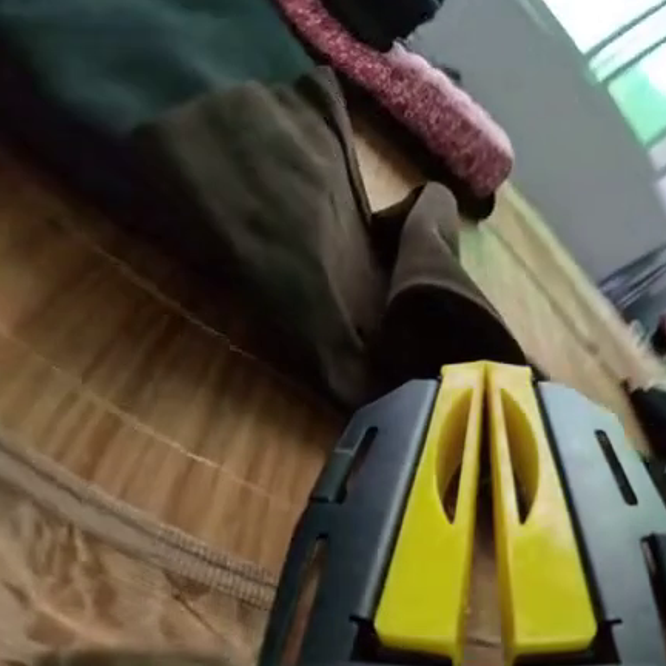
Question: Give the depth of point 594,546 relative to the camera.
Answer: ~5.9 cm

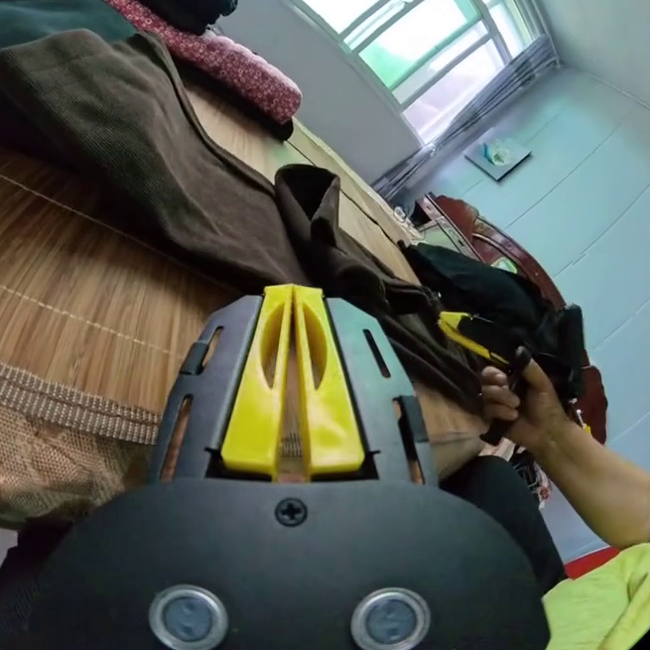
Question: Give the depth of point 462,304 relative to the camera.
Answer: ~96.6 cm

